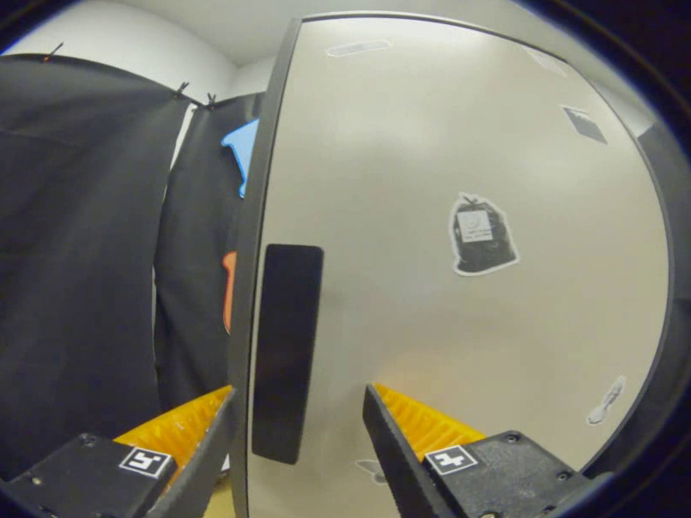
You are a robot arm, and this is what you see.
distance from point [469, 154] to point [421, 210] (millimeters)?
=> 56 mm.
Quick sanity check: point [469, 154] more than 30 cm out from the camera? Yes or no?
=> No.
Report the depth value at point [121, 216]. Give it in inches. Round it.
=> 24 in.
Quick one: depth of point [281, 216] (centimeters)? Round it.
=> 17 cm.
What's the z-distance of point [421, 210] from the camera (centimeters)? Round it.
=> 15 cm.
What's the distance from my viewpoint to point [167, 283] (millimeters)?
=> 696 mm.
